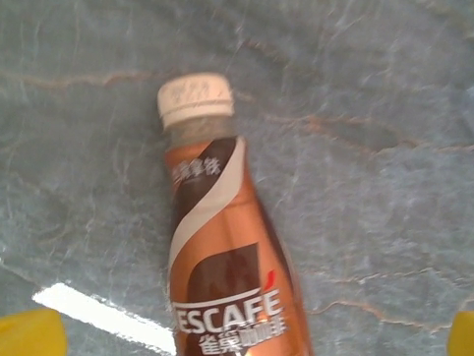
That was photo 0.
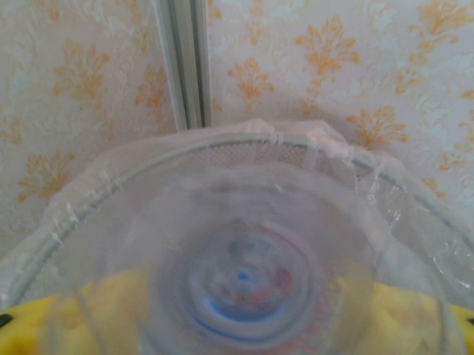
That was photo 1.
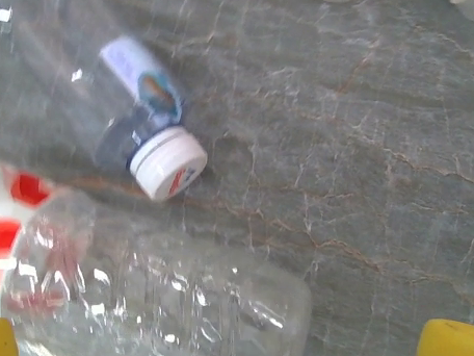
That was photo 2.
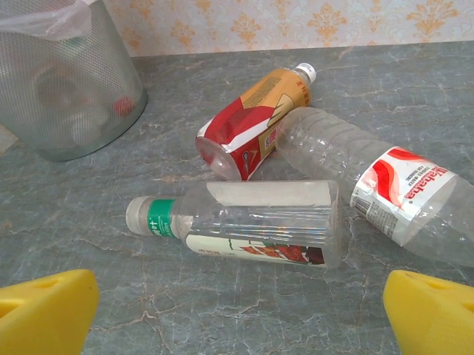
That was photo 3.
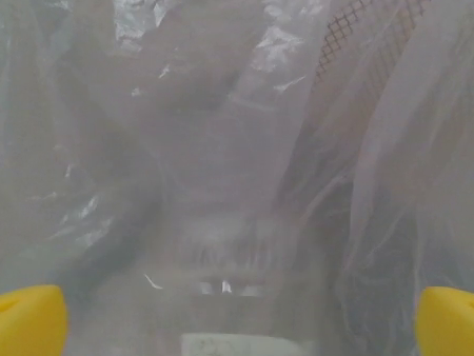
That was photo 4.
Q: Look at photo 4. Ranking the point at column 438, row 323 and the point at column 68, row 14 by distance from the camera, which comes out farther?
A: The point at column 68, row 14
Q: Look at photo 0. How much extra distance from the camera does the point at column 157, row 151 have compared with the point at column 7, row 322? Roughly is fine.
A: 104mm
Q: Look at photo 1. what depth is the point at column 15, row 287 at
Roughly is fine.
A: 139mm
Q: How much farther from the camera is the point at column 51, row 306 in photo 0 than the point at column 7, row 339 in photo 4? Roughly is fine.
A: 107mm
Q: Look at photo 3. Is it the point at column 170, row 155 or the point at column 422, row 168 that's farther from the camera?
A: The point at column 170, row 155
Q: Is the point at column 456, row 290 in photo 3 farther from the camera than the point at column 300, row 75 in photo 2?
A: No
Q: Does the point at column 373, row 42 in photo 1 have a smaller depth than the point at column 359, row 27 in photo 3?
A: Yes
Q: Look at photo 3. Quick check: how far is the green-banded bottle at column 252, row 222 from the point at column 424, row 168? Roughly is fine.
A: 136mm
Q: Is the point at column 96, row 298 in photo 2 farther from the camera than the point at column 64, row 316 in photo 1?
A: Yes
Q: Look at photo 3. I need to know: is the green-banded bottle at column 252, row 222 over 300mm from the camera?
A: No
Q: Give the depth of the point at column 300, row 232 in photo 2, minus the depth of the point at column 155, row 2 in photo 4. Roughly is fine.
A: 63mm
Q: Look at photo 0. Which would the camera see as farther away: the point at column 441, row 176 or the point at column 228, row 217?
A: The point at column 441, row 176
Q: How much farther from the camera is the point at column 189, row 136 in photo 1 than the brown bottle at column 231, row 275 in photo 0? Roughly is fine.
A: 47mm
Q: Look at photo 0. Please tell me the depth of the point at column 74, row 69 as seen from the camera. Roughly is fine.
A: 176mm
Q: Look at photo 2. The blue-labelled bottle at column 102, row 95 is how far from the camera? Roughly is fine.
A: 169mm
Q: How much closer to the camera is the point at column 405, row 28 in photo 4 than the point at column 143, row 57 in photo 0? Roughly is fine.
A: 56mm
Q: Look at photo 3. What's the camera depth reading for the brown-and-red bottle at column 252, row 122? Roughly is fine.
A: 301mm
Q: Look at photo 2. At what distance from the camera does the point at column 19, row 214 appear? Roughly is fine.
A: 146mm
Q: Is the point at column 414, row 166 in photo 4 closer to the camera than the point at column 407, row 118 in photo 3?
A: Yes
